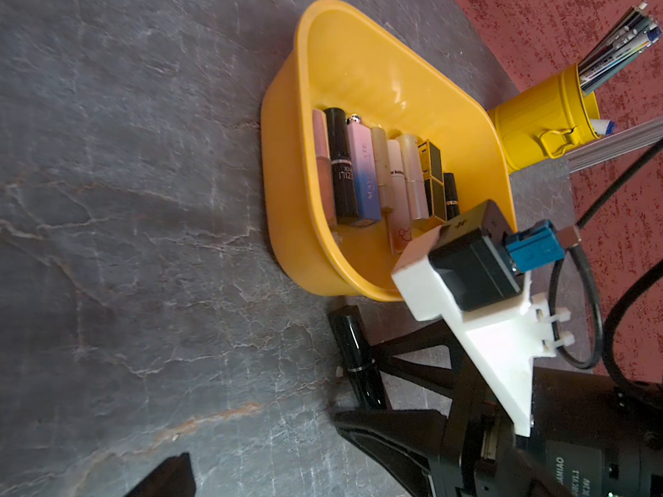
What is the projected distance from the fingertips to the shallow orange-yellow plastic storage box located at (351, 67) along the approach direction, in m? 0.206 metres.
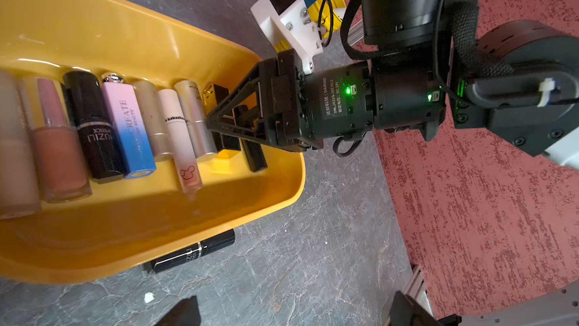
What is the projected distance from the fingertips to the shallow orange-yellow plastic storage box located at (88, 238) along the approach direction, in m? 0.062 metres.
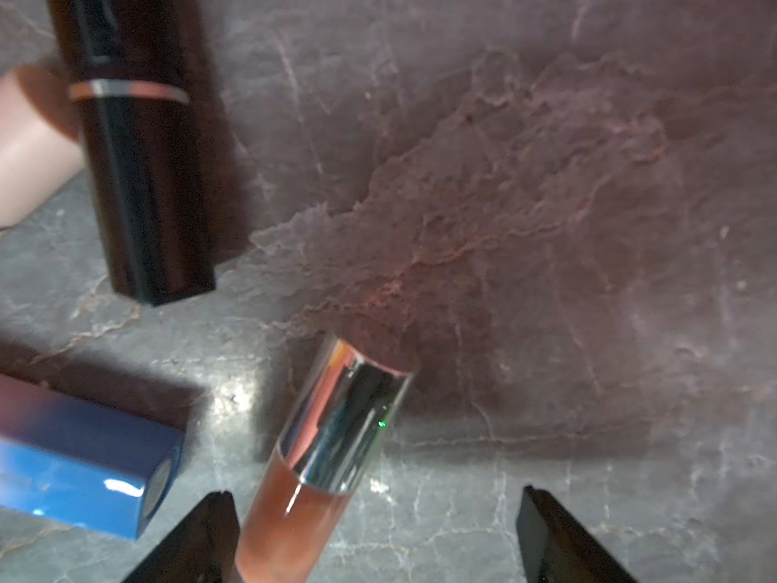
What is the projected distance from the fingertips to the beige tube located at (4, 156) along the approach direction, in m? 0.014 metres.
